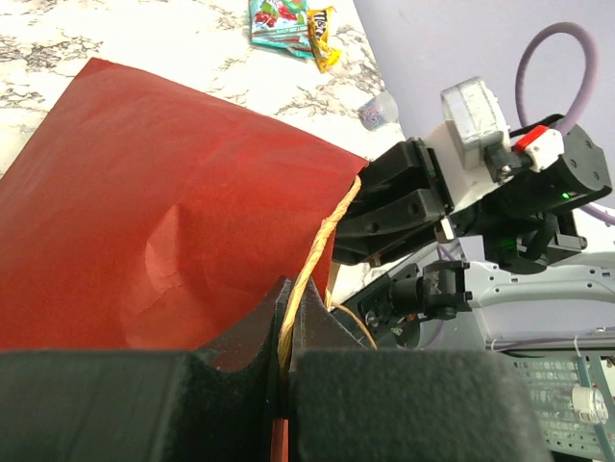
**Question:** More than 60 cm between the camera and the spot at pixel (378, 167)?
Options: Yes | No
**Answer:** No

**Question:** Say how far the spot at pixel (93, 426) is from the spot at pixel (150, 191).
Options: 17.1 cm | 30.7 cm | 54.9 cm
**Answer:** 17.1 cm

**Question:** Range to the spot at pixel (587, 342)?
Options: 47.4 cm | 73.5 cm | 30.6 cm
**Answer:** 73.5 cm

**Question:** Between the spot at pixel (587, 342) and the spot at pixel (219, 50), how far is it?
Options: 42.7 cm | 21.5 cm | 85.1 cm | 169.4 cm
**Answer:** 85.1 cm

